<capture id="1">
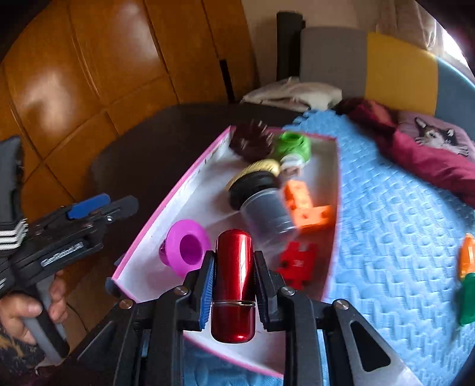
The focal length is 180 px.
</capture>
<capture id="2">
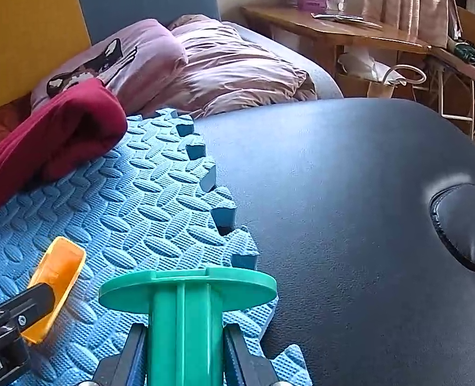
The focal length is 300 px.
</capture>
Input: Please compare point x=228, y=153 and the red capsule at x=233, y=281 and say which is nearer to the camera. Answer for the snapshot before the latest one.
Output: The red capsule at x=233, y=281
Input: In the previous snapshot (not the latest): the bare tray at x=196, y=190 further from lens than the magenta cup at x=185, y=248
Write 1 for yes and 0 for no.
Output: 1
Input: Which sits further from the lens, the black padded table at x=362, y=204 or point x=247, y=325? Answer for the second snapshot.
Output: The black padded table at x=362, y=204
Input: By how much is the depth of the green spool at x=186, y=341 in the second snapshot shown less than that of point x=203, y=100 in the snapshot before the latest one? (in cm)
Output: 89.6 cm
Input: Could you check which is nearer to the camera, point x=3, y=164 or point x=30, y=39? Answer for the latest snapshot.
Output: Point x=3, y=164
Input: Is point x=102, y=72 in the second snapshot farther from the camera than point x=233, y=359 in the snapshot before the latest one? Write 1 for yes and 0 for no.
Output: 1
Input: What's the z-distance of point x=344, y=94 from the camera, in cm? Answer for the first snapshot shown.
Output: 64.3 cm
